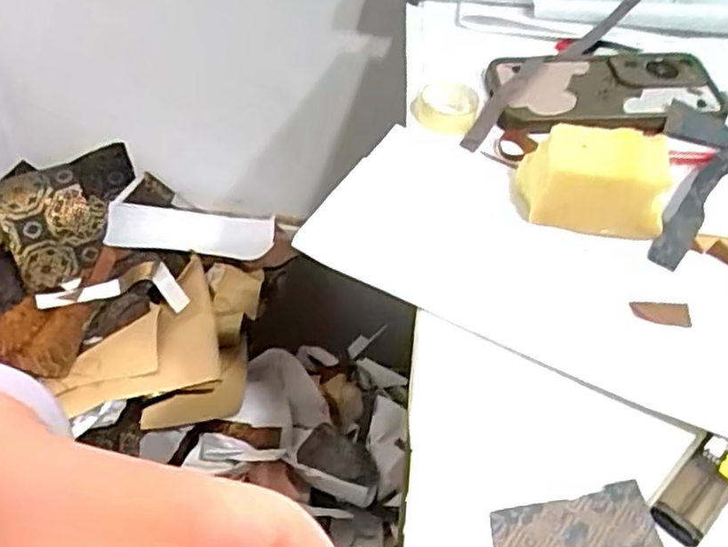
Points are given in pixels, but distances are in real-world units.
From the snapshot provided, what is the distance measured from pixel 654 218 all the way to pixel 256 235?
21.61 inches

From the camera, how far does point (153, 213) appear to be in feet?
2.782

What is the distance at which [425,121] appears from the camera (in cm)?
47.1

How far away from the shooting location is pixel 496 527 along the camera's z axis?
293 mm

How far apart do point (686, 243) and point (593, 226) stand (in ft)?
0.181

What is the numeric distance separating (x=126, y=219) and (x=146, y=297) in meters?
0.141

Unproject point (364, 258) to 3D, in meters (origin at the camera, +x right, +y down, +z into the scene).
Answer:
(0.000, -0.008, 0.391)

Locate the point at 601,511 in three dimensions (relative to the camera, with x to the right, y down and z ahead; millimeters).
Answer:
(104, 104, 301)

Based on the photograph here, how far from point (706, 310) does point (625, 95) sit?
0.612ft

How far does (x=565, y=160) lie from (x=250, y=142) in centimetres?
47.2

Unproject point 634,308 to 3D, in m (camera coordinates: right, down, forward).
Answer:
(0.147, 0.019, 0.373)

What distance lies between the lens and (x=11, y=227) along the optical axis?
74.6 centimetres

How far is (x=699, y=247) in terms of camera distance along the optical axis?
0.410m

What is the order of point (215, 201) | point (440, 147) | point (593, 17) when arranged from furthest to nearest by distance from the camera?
point (215, 201), point (593, 17), point (440, 147)

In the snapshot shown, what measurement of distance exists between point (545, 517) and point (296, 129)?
0.562 meters

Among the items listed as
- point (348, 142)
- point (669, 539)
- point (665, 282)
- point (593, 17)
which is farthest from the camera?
point (348, 142)

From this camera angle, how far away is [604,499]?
0.997ft

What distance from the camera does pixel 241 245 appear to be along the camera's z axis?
853mm

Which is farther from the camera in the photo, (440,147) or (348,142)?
(348,142)

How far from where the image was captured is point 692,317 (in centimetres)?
36.7

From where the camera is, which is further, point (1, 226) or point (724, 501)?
point (1, 226)

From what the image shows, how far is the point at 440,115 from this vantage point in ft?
1.526

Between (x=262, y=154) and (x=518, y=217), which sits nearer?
(x=518, y=217)
